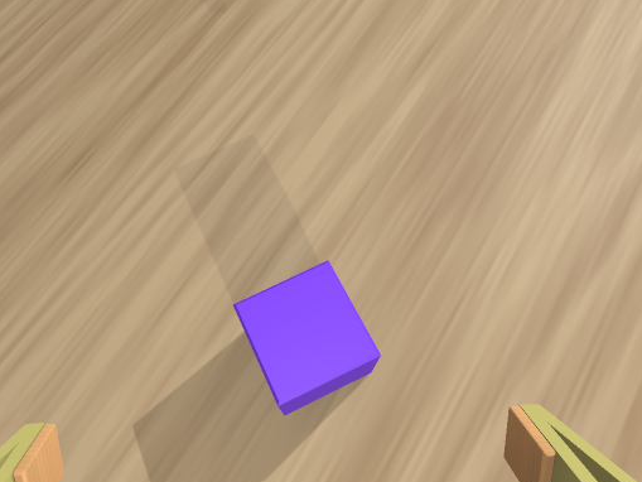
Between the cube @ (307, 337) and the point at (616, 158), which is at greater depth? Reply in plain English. It's the point at (616, 158).
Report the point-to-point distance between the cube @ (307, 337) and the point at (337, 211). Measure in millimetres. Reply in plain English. Looks like 82 millimetres.
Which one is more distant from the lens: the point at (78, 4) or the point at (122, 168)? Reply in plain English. The point at (78, 4) is the more distant one.
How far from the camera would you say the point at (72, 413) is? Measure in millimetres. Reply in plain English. About 210 millimetres from the camera.
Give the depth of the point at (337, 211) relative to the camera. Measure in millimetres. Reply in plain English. About 249 millimetres from the camera.
